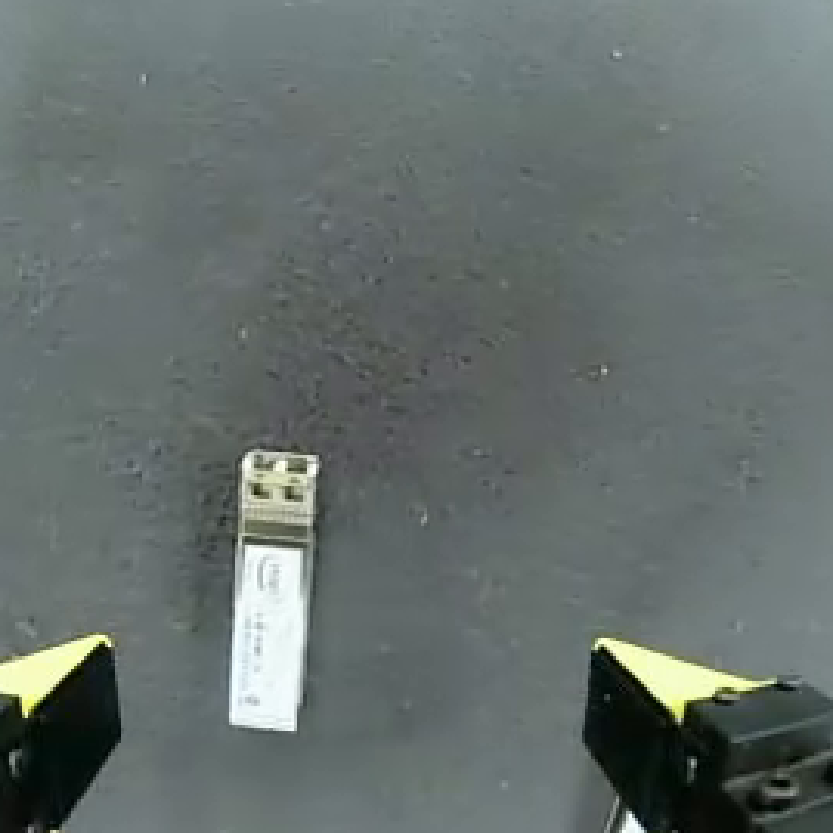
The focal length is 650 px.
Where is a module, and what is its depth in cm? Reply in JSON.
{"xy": [274, 627], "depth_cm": 11.9}
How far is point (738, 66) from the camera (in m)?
0.128
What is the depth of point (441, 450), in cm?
12.7
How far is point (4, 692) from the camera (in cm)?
7.4
